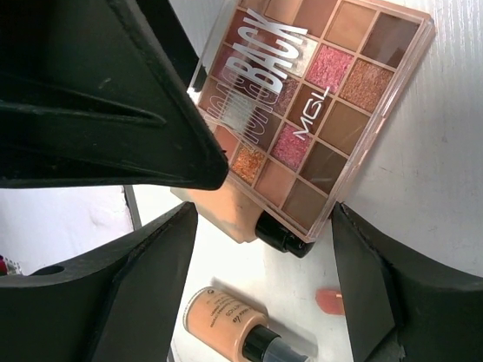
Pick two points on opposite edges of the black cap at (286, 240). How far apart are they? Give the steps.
Actual size ≈ 3.2 cm
Edges: (257, 221), (306, 254)
Size in pixels = √((306 − 257)² + (254 − 221)²) = 59 px
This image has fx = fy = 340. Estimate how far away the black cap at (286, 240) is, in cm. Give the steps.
Depth = focal length × actual size ÷ size in pixels = 340 × 3.2 ÷ 59 = 18.4 cm
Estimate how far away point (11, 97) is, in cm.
7.9
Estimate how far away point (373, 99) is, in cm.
13.8
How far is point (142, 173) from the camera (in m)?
0.115
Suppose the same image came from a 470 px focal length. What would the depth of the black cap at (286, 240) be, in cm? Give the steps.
Depth = focal length × actual size ÷ size in pixels = 470 × 3.2 ÷ 59 = 25.5 cm
